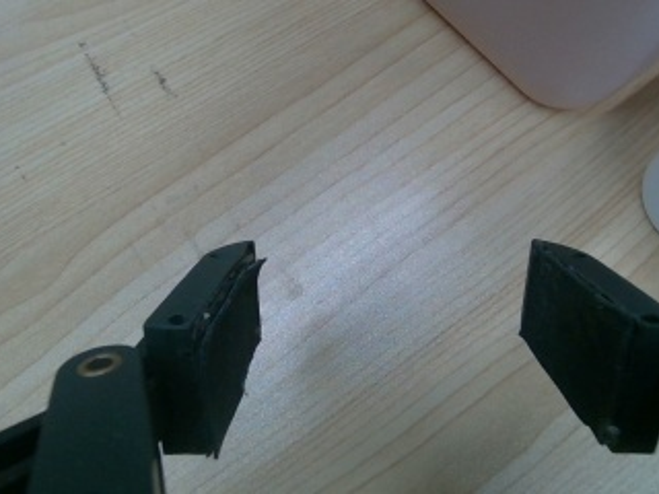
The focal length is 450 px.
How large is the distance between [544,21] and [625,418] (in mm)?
118

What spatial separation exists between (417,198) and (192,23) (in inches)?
4.70

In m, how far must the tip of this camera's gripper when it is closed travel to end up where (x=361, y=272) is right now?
0.04

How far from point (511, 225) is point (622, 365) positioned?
3.42 inches

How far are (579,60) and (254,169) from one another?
0.11 metres

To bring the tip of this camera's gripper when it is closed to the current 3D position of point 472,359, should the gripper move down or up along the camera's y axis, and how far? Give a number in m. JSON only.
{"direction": "down", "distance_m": 0.028}

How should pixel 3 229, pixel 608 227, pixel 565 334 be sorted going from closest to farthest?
pixel 565 334
pixel 608 227
pixel 3 229

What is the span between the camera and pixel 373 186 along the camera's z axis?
0.516ft

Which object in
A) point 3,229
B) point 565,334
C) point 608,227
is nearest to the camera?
point 565,334

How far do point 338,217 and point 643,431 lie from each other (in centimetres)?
10.6

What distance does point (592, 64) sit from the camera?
136 millimetres

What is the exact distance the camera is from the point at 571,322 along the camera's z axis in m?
0.08

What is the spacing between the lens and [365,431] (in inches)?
5.32

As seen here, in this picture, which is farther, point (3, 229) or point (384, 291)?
point (3, 229)

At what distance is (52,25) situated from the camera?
193 millimetres

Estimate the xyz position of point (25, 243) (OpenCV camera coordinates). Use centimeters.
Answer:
(-10.9, -0.1, 16.4)

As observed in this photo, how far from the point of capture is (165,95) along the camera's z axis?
0.581 ft

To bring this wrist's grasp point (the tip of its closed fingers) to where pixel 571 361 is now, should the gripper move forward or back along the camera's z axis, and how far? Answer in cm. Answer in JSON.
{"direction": "back", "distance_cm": 3.1}

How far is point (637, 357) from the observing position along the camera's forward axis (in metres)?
0.07

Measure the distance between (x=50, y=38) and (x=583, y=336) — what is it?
8.79 inches

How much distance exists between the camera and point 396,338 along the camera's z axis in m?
0.14

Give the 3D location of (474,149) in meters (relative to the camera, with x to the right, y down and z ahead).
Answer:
(0.052, -0.035, 0.158)

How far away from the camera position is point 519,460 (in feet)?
0.42

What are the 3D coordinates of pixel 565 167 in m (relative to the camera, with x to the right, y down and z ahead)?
(0.083, -0.028, 0.153)

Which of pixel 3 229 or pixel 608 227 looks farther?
pixel 3 229

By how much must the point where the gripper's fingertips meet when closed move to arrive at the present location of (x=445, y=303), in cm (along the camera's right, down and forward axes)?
(2.4, 1.1, 3.0)
